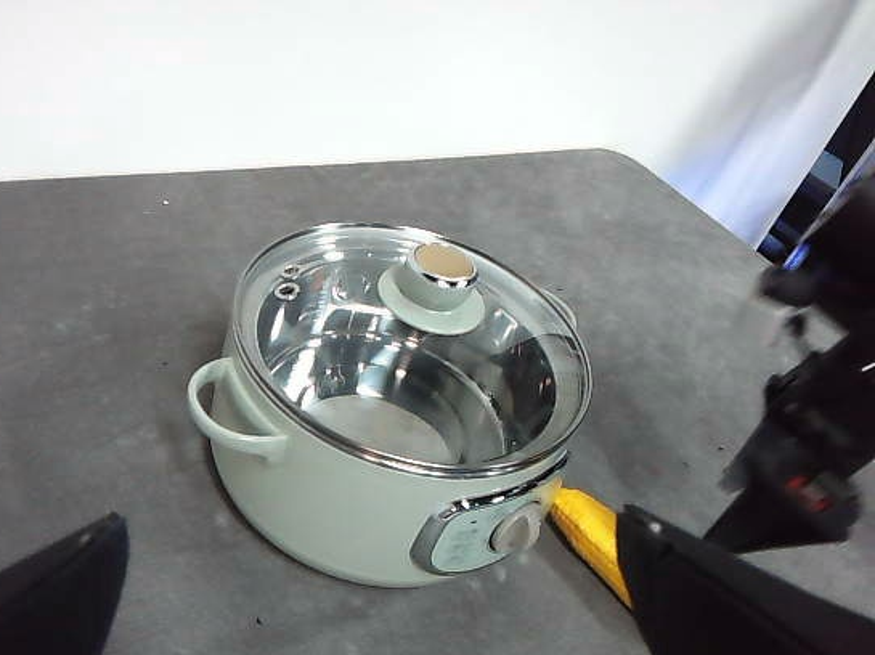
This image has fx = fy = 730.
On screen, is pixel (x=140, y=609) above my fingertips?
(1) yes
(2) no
2
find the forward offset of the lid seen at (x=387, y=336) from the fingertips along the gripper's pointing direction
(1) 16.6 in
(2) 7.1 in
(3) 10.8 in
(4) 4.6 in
1
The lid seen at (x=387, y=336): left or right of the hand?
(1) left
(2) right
2
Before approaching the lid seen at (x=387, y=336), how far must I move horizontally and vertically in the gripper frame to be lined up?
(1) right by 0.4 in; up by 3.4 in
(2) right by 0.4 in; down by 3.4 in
2
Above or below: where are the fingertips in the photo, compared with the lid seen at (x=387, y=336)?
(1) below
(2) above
1
